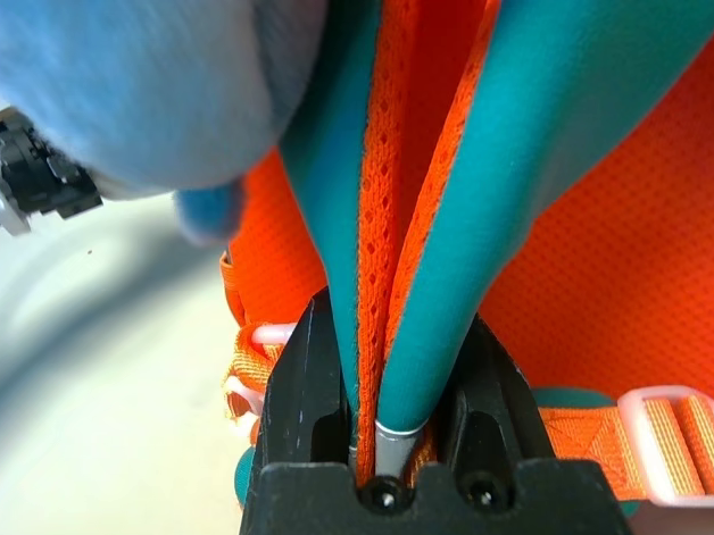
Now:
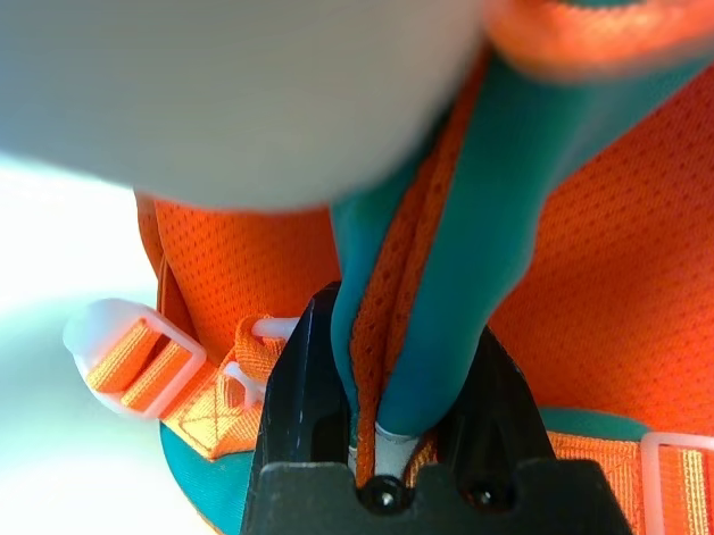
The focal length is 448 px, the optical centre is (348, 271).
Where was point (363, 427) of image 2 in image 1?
moved
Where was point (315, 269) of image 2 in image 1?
hidden
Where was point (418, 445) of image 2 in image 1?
moved
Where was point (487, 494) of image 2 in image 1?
on the gripper
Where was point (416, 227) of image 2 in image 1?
moved
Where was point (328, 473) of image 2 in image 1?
on the gripper
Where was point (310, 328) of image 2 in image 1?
on the gripper
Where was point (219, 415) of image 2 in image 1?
hidden
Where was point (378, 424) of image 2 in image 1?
moved
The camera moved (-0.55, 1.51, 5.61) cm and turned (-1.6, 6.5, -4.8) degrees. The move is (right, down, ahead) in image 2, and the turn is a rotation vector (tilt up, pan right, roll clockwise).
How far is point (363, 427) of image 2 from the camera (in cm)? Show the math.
Same point in image 1: it moved, so can't triangulate
Depth ~ 8.2 cm
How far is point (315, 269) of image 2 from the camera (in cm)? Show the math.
Same point in image 1: hidden, so can't triangulate
Depth ~ 13.2 cm
